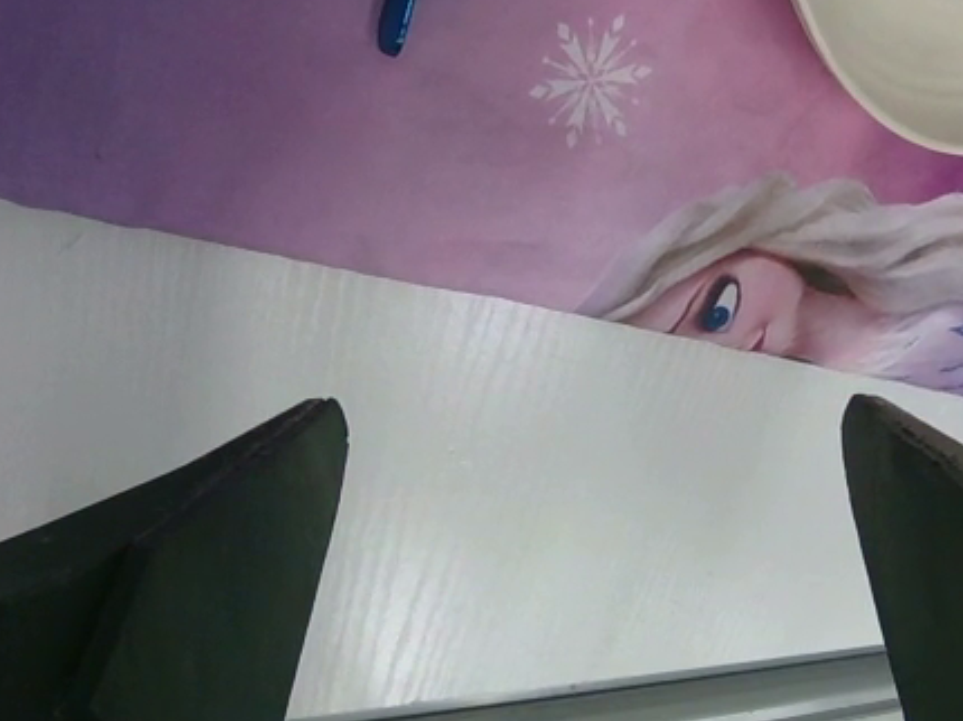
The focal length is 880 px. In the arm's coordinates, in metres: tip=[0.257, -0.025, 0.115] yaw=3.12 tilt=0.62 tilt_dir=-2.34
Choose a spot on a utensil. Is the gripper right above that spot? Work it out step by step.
Utensil: pixel (397, 12)
Where the gripper would land: (428, 237)
Gap right in the image ≈ -0.004 m
Gap up in the image ≈ 0.058 m
Image right, in the arm's axes = (cos(yaw), sin(yaw)) = (cos(3.12), sin(3.12)) = (-1.000, 0.022)
Image up, in the arm's axes = (-sin(yaw), cos(yaw)) = (-0.022, -1.000)
Move = gap right · image right + gap up · image up = -0.004 · (-1.000, 0.022) + 0.058 · (-0.022, -1.000) = (0.003, -0.058) m
New position = tip + move = (0.257, -0.025) + (0.003, -0.058) = (0.260, -0.083) m
Distance to move = √(0.003² + (-0.058)²) = 0.058 m
Lined up (within 0.02 m)? 0.058 ≥ 0.02, so no
